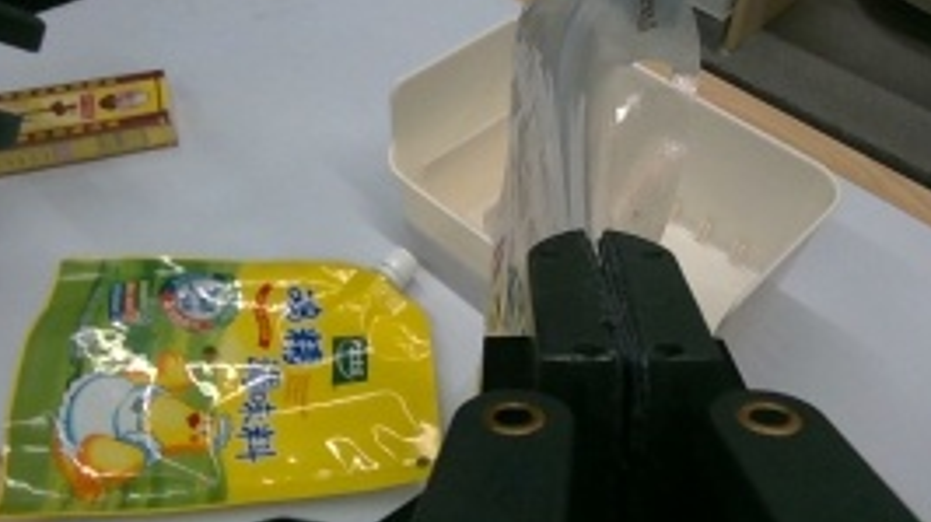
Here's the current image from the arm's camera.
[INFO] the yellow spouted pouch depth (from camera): 0.39 m
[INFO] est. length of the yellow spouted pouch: 0.20 m
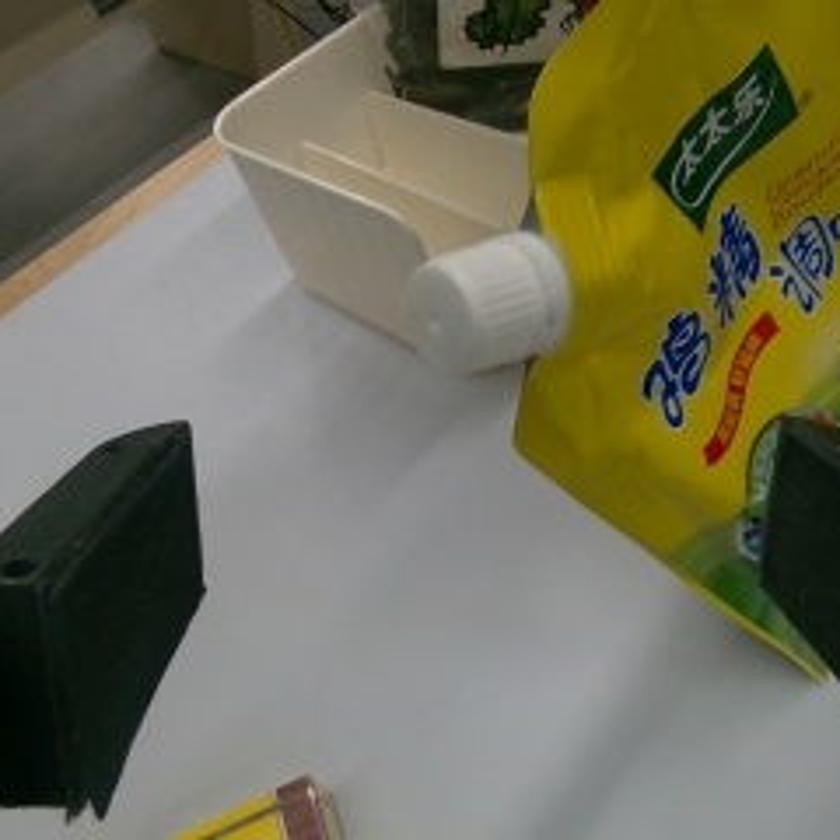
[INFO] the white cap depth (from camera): 0.12 m
